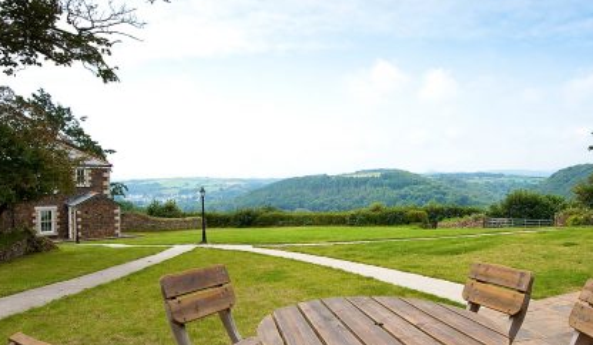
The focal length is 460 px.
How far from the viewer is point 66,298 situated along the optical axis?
801cm

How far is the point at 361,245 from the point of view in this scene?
1467cm

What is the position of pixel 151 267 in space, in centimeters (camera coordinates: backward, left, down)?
(-1162, 356, 237)

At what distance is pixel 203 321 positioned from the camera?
6057mm

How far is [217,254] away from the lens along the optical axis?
45.9 ft

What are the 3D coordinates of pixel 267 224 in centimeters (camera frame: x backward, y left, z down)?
(-3725, 229, 426)

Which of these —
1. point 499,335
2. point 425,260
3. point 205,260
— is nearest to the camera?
point 499,335

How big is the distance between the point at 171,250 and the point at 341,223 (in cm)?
2130

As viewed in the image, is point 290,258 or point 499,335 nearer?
point 499,335

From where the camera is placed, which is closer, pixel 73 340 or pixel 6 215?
pixel 73 340

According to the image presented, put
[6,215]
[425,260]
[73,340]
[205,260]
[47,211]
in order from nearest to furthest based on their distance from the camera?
[73,340] < [425,260] < [205,260] < [6,215] < [47,211]

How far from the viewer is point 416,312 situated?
2.95m

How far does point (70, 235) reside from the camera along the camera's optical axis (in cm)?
3095

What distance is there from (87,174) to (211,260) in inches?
930

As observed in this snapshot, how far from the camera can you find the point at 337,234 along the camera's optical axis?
21.9 meters

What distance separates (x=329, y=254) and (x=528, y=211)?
27.4 meters

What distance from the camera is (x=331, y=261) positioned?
11332 mm

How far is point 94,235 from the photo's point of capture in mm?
31431

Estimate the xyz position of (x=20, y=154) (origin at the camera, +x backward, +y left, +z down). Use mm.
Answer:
(-14861, 8387, -509)

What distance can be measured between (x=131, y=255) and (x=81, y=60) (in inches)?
230

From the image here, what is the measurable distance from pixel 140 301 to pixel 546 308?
607 cm

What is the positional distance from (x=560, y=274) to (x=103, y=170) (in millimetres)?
31616

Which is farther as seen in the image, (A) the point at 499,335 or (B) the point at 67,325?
(B) the point at 67,325
